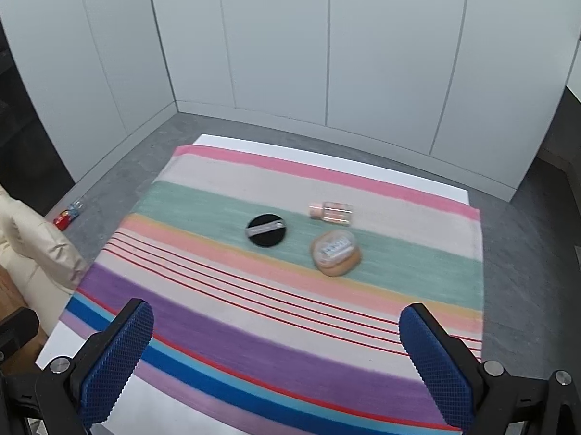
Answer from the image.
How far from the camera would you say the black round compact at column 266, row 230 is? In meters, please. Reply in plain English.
Relative to the camera, the black round compact at column 266, row 230 sits at a depth of 0.410 m.
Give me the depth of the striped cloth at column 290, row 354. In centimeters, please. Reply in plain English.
The distance from the camera to the striped cloth at column 290, row 354 is 31.0 cm.
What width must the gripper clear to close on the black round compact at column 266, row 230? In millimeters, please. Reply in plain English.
To grasp the black round compact at column 266, row 230, the gripper must open about 56 mm.
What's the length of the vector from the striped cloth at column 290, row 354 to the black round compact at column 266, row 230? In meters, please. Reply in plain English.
The actual distance between the striped cloth at column 290, row 354 and the black round compact at column 266, row 230 is close to 0.172 m.
